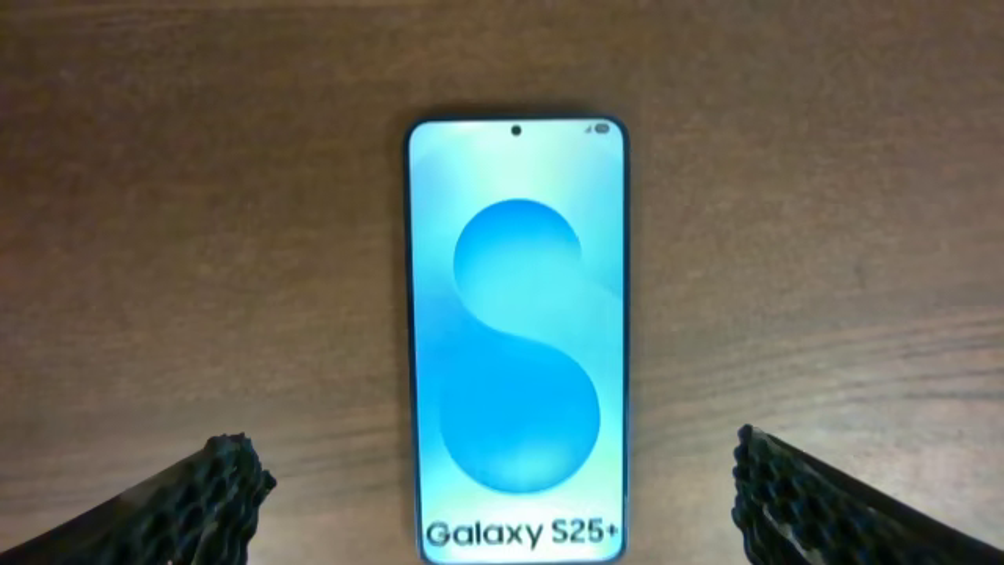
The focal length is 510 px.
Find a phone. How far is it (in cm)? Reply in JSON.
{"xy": [518, 181], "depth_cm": 17.2}
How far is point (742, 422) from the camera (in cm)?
19.0
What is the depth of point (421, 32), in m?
0.176
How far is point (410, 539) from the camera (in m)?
0.189
